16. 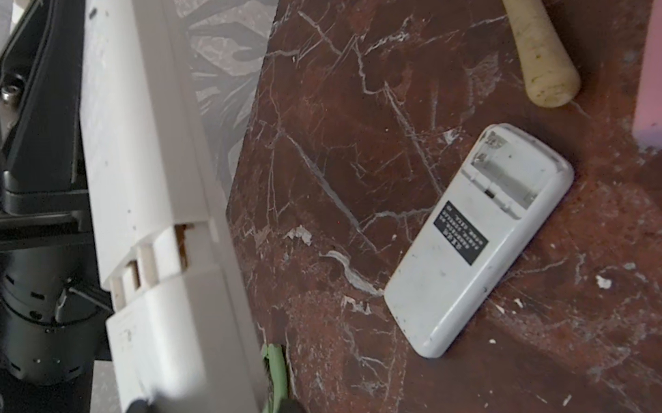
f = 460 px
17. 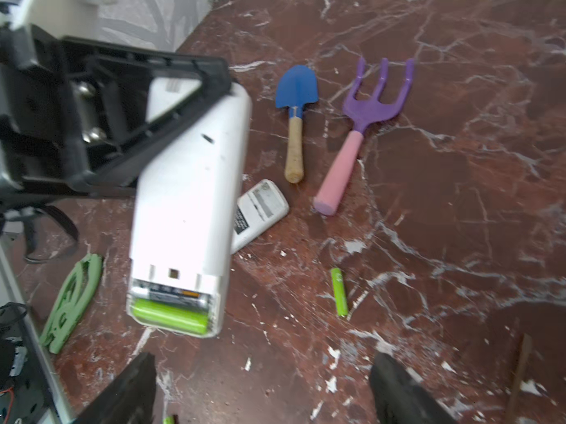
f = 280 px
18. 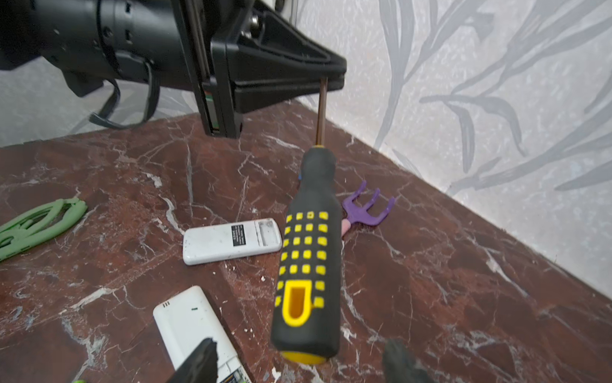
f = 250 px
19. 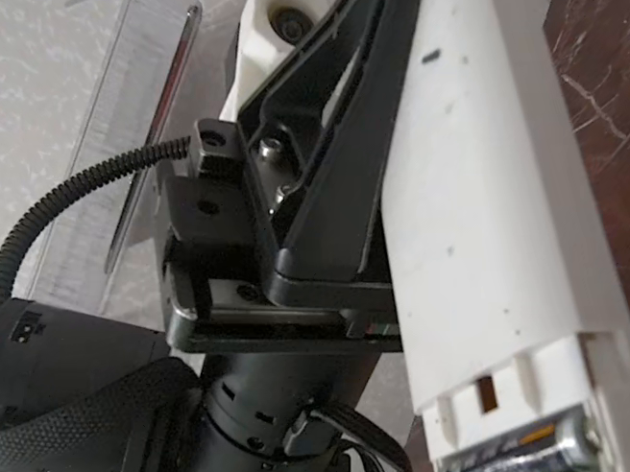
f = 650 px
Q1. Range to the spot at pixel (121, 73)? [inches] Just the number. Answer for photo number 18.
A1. 6.9

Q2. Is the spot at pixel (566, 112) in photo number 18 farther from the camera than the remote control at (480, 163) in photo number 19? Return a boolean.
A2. True

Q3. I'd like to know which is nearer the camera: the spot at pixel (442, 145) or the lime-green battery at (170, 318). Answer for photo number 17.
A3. lime-green battery at (170, 318)

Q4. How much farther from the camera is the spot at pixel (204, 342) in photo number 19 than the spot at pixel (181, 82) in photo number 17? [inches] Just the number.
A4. 1.4

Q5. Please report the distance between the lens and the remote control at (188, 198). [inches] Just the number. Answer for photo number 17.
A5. 5.0

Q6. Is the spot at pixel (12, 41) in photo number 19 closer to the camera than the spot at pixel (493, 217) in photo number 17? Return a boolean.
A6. False

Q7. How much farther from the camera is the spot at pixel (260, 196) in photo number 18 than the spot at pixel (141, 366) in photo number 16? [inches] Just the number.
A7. 14.2

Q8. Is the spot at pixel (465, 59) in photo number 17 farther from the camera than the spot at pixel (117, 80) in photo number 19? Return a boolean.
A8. False

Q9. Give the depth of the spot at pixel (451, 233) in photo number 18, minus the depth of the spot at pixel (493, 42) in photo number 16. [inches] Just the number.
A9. 5.1

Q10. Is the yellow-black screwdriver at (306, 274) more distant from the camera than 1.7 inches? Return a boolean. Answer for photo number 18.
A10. True

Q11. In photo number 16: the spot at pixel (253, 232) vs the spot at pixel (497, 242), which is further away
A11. spot at pixel (253, 232)

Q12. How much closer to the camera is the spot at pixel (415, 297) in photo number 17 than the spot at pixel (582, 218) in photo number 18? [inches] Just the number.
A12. 6.5

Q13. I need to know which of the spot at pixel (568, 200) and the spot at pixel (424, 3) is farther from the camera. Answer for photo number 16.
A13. spot at pixel (424, 3)

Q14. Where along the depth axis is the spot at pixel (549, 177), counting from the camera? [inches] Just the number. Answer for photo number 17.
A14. 10.9

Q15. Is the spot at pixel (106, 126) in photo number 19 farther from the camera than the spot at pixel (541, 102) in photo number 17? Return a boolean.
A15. True

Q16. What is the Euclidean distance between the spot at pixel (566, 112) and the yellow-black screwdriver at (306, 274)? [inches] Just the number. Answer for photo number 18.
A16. 21.2

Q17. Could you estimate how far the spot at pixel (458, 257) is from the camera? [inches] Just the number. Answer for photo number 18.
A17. 16.4

